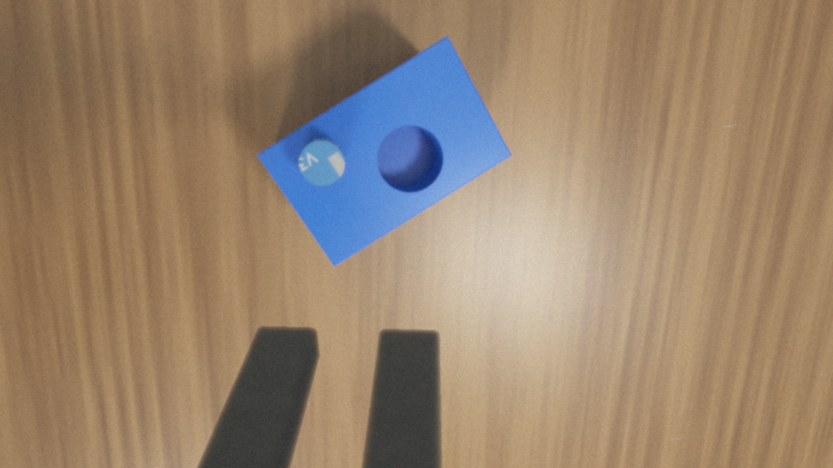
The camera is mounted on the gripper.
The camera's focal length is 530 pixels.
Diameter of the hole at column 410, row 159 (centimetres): 2.2
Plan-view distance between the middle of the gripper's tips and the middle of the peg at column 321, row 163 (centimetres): 2.6
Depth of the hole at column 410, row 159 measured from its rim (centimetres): 1.4
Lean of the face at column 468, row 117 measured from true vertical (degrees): 90
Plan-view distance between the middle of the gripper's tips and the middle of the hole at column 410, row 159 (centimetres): 3.4
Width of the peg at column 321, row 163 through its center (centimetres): 1.3
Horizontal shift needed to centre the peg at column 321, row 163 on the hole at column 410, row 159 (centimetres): 2.8
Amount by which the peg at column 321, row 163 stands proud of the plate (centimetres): 1.3
